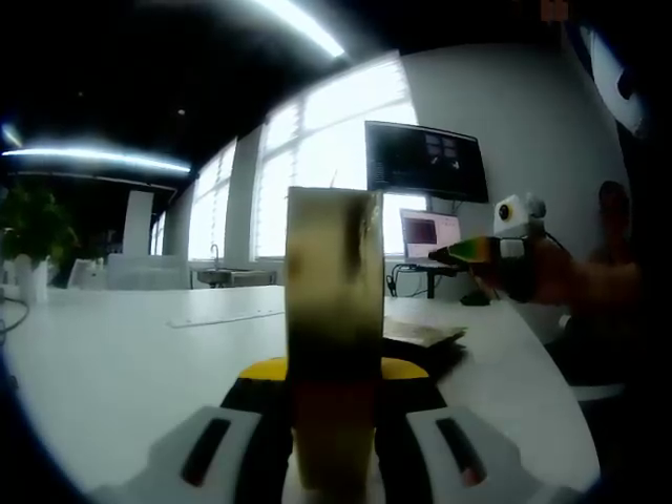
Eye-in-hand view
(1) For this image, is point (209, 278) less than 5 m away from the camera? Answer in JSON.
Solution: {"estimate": true}
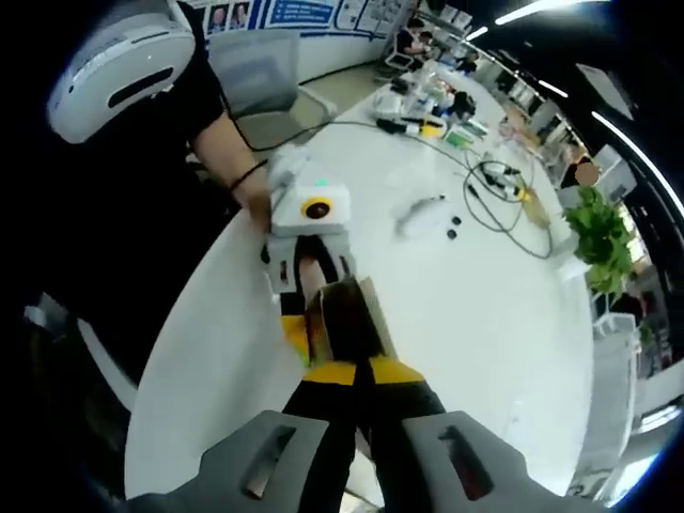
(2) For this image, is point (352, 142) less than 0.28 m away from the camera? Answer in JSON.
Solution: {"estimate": false}
